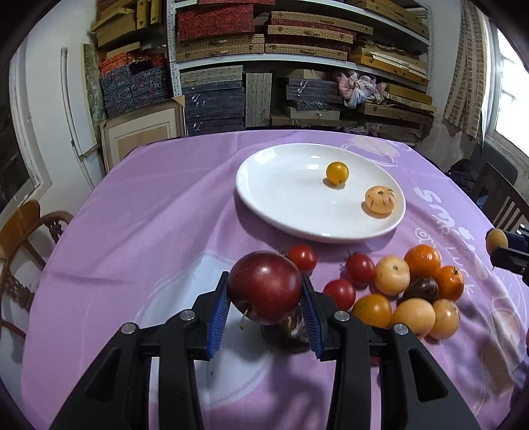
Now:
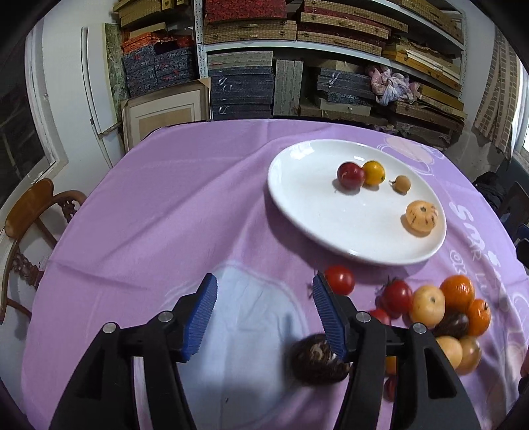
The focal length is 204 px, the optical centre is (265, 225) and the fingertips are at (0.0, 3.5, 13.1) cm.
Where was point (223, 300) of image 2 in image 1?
[202, 283]
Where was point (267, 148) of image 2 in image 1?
[237, 156]
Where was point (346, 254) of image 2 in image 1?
[308, 235]
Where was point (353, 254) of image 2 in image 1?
[314, 235]
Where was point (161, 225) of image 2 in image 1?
[147, 229]
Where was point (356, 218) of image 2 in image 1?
[318, 207]
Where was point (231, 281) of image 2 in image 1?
[209, 267]
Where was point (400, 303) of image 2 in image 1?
[363, 273]
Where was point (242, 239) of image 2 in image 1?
[216, 233]
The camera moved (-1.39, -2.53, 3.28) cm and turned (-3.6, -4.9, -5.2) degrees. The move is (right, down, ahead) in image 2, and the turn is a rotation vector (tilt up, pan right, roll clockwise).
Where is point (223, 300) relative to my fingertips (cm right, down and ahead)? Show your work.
Same point in image 1: (202, 283)
Lens distortion: small
With the camera's turn undone = (202, 283) rotated by (3.6, 4.9, 5.2) degrees = (217, 263)
Parallax in y = 263 − 300 = -37 px
Pixels from centre = 263 − 225 = 38 px
Depth = (focal length × move down − pixels from centre × move ahead) ÷ parallax = (204 × (-2.53) − 38 × 3.28) ÷ (-37) = (-516.12 − 124.64) ÷ (-37) = -640.76 ÷ (-37) = 17.3 cm
Right of the camera ≈ -3.8 cm
Down from the camera ≈ 6.8 cm
Offset = (right, down, depth) − fingertips = (-3.8, 6.8, 17.3) − (0.0, 3.5, 13.1) = (-3.8, 3.3, 4.2) cm
Is that point where the fingertips would close? no
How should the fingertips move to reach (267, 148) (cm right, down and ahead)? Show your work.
Same point in image 1: (237, 156)
Lens distortion: small
With the camera's turn undone = (237, 156) rotated by (3.6, 4.9, 5.2) degrees = (261, 140)
Parallax in y = 140 − 148 = -8 px, too small to triangulate
Depth by eye ≈ 33.4 cm
Right of the camera ≈ 0.3 cm
Down from the camera ≈ -13.3 cm
Offset = (right, down, depth) − fingertips = (0.3, -13.3, 33.4) − (0.0, 3.5, 13.1) = (0.3, -16.8, 20.3) cm
Is that point where the fingertips would close? no
